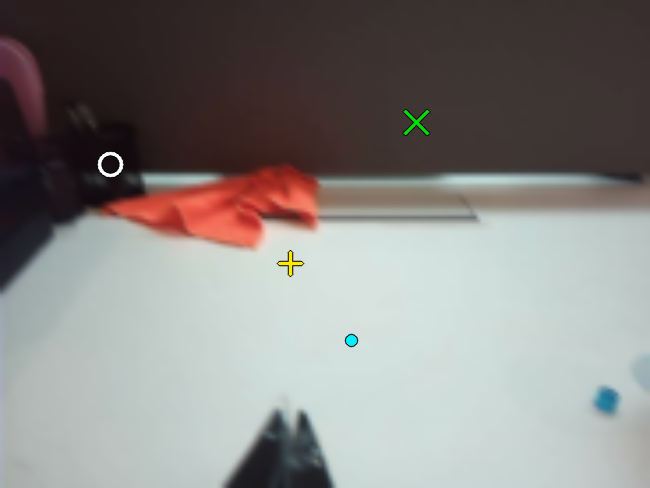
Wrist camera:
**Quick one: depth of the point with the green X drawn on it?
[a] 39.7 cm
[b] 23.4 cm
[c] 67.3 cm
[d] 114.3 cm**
c

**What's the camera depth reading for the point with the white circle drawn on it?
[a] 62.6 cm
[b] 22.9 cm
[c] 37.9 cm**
a

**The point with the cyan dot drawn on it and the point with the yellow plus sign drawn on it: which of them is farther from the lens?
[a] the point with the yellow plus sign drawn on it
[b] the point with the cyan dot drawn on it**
a

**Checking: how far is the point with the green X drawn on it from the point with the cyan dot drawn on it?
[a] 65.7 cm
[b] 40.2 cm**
b

